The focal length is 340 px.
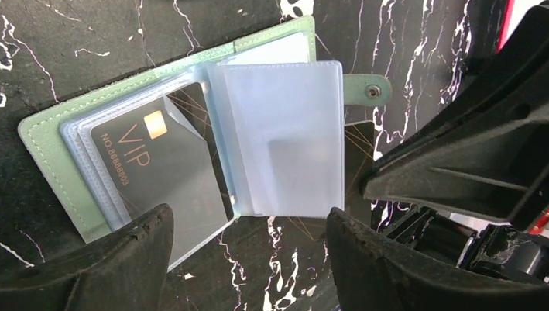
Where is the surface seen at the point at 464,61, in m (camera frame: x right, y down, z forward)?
(0.218, -0.108, 0.402)

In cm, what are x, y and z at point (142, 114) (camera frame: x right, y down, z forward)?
(-5.5, -1.7, 13.8)

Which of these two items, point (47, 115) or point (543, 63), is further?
point (543, 63)

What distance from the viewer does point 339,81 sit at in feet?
0.480

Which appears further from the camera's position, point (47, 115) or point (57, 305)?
point (47, 115)

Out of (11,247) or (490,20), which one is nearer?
(11,247)

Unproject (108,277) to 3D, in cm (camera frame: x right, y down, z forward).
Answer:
(-4.1, 3.0, 7.9)

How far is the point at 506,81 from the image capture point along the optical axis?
0.554 feet

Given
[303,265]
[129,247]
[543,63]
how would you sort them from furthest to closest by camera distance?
[303,265] → [543,63] → [129,247]

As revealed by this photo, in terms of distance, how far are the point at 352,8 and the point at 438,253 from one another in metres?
0.341

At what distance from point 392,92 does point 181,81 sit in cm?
21.8

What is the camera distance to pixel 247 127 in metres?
0.169

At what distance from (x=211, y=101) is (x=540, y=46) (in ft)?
0.504

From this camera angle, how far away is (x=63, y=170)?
126mm

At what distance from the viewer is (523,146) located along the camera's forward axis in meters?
0.177

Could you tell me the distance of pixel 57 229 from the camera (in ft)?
0.454

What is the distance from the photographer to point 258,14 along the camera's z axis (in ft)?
0.591

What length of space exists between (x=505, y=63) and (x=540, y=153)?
4.7 centimetres

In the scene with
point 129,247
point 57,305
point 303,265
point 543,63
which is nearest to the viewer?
point 57,305

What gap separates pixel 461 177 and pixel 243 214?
12.3cm

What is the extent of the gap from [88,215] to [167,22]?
0.297 ft

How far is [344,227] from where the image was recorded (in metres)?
0.117

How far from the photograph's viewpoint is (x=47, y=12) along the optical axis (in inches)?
4.54
